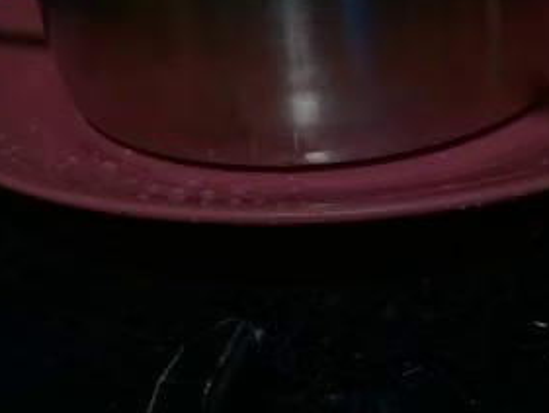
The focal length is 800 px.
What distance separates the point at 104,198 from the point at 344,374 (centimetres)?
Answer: about 5.3 cm
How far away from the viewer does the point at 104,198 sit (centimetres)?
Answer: about 14.3 cm
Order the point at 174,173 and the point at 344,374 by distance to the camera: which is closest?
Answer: the point at 344,374
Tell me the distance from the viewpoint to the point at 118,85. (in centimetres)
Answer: about 17.6 cm
